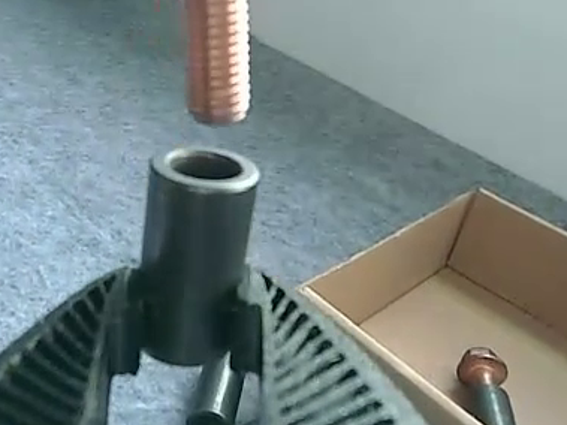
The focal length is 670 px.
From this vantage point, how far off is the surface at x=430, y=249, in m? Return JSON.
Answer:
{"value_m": 0.355}
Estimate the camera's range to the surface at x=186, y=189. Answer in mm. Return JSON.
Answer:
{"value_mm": 100}
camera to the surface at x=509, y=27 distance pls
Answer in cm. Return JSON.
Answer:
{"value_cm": 48.3}
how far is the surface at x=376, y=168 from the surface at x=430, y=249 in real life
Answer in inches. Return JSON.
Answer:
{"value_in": 5.1}
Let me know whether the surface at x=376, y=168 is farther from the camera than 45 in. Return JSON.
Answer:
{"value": false}
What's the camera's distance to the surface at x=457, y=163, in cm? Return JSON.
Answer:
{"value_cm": 50.5}
